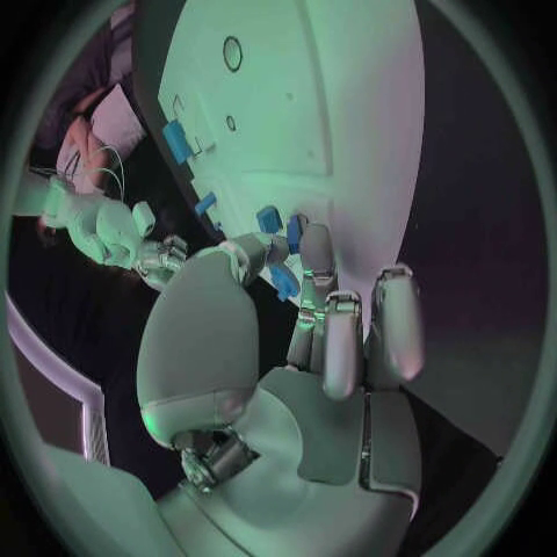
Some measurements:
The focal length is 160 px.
How far does the spot at pixel (210, 135) lie from the point of view of this shot in centimeters? Roughly is fine.
Answer: 15 cm
Estimate how far from the lens the spot at pixel (320, 134) is. (in centimeters) Roughly is fine.
Answer: 7 cm
Guess how far the spot at pixel (319, 196) is from the lens. (in centimeters) Roughly is fine.
Answer: 11 cm
distance camera the spot at pixel (280, 274)
(in centimeters) Roughly is fine.
Answer: 24 cm
What depth does the camera see the spot at pixel (383, 224) at in centimeters? Roughly is fine.
Answer: 8 cm
How much distance separates the camera from the spot at pixel (413, 199) in centimeters? Roughly is fine.
Answer: 6 cm
Quick check: how far is the spot at pixel (280, 274) from the spot at pixel (210, 135) in centimeters? Roughly is fine.
Answer: 18 cm
Quick check: how far is the spot at pixel (383, 224) from the spot at pixel (320, 134) in centimeters? Roughly is fine.
Answer: 6 cm
